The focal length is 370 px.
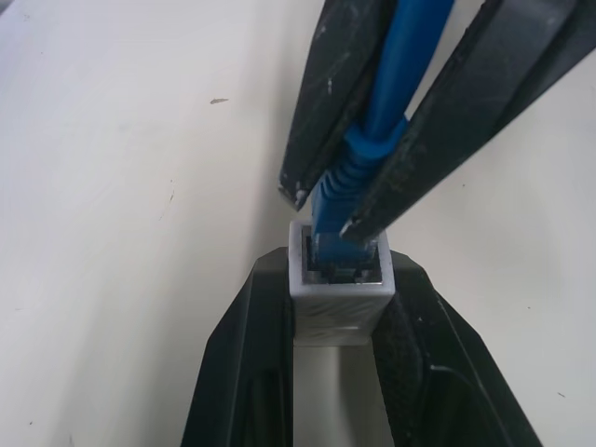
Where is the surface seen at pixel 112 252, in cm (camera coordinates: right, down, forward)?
(-5.8, 0.9, 11.4)

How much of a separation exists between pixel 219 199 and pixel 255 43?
0.092 m

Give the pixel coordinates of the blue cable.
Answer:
[356, 176]

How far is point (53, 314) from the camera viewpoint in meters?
0.104

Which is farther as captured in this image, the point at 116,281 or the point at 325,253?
the point at 116,281

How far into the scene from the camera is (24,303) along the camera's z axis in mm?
106

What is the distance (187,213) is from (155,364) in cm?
4.8

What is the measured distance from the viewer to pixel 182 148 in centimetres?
13.8

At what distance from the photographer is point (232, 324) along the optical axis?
6.4 cm

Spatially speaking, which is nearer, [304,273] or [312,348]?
[304,273]

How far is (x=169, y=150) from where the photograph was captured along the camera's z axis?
13.7 cm

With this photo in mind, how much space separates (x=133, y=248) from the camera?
0.378 feet

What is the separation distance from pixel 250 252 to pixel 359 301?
52mm

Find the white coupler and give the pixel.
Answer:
(339, 283)

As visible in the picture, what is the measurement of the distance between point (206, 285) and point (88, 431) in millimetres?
46

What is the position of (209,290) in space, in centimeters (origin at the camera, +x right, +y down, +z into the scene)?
(-2.6, 1.9, 10.8)

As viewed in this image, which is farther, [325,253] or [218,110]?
[218,110]

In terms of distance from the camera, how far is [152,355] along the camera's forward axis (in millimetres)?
99

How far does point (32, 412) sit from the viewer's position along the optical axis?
92 millimetres
